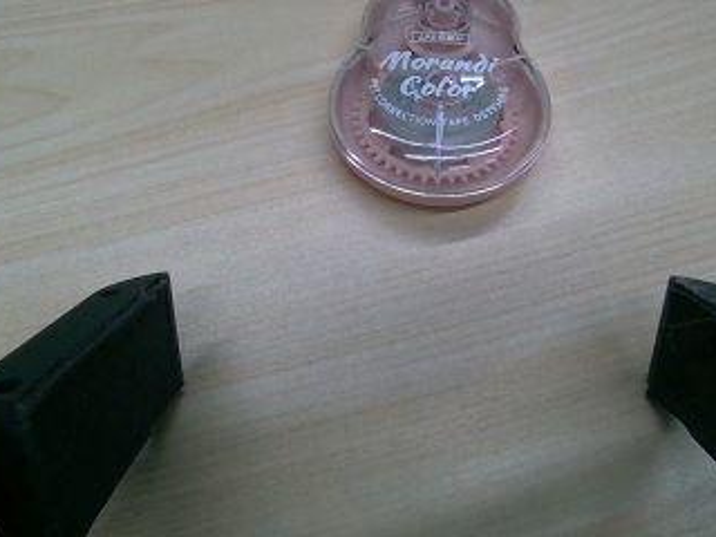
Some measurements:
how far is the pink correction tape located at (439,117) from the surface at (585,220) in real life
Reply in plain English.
Straight-line distance, the surface at (585,220) to the pink correction tape located at (439,117): 42 millimeters.
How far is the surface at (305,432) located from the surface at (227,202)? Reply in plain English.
The surface at (305,432) and the surface at (227,202) are 57 millimeters apart.
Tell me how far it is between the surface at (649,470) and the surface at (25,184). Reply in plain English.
A straight line from the surface at (649,470) to the surface at (25,184) would be 152 millimeters long.
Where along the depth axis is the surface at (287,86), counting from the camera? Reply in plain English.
Looking through the camera, the surface at (287,86) is about 133 millimeters away.
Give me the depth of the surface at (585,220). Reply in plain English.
The distance between the lens and the surface at (585,220) is 111 millimeters.
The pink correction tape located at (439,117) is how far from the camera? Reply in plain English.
From where the picture was taken, the pink correction tape located at (439,117) is about 106 millimeters away.
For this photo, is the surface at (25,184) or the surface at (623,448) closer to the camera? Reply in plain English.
Of the surface at (623,448) and the surface at (25,184), the one nearer the lens is the surface at (623,448).
